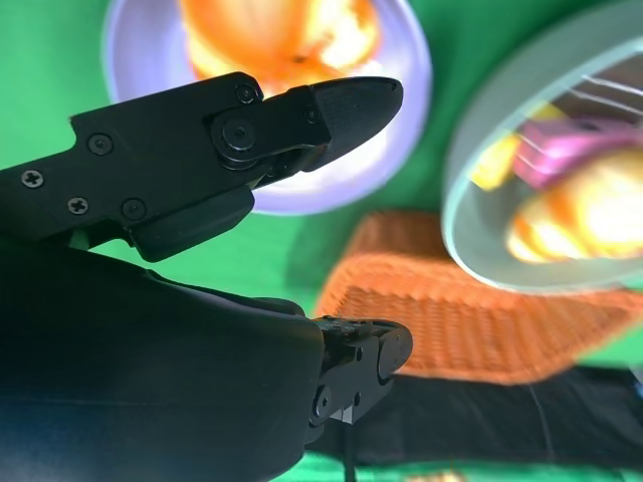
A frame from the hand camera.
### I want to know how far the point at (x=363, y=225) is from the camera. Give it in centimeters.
34.7cm.

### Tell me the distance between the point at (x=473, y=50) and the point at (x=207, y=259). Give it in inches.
12.0in.

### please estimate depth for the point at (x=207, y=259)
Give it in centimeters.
40.6cm.

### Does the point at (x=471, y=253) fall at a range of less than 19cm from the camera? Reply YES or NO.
NO.

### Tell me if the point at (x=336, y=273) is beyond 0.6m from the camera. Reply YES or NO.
NO.

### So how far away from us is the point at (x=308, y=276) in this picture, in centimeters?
43.2cm.

